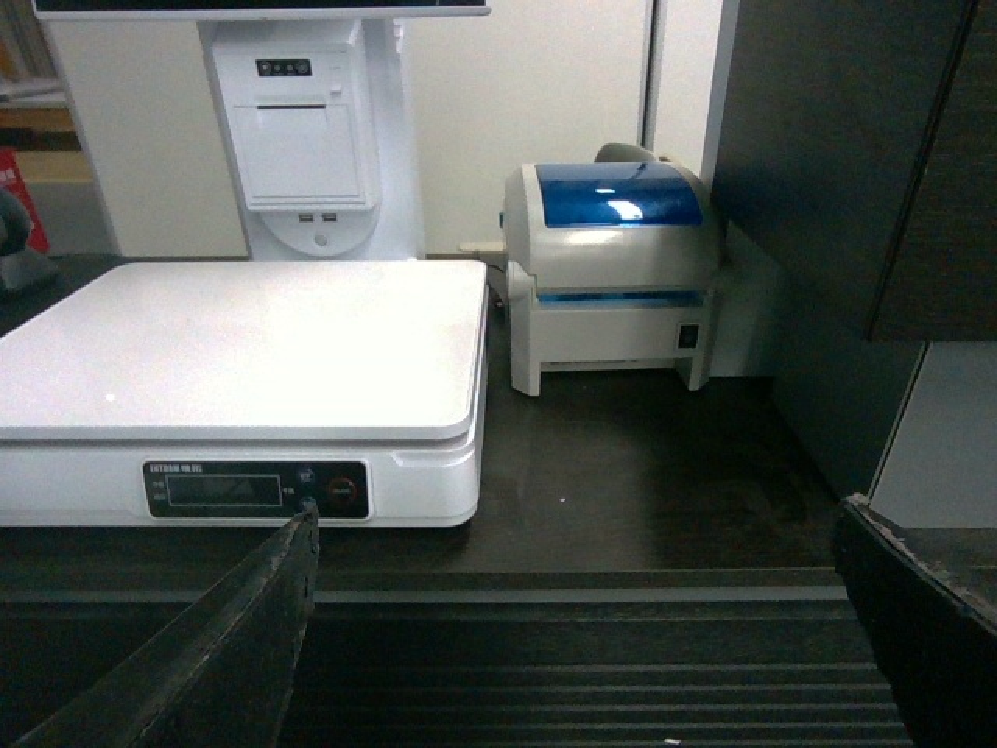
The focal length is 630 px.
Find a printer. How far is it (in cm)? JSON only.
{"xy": [616, 275], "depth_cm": 49.7}
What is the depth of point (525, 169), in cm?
56.3
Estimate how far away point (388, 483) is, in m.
0.368
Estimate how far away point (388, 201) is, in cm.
64.3
